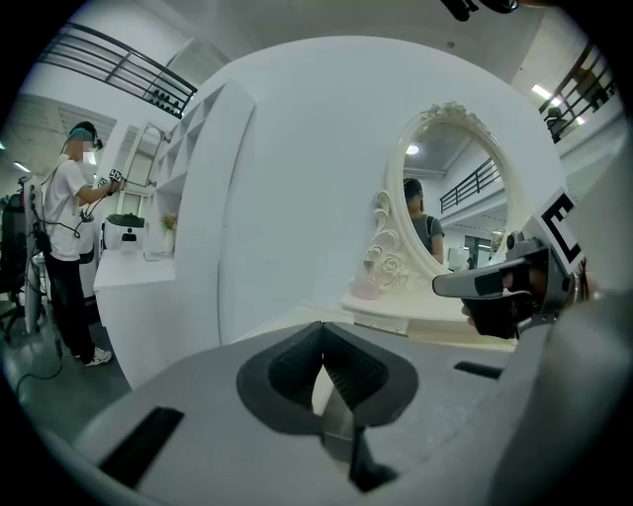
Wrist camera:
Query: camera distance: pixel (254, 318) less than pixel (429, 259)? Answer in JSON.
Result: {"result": false}
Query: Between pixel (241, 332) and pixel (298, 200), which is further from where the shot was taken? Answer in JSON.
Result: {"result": "pixel (241, 332)"}
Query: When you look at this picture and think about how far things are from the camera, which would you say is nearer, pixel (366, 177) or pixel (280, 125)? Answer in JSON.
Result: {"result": "pixel (366, 177)"}
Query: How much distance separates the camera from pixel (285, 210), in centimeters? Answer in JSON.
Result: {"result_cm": 60.6}
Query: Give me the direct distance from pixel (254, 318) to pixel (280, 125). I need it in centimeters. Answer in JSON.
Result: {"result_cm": 100.3}
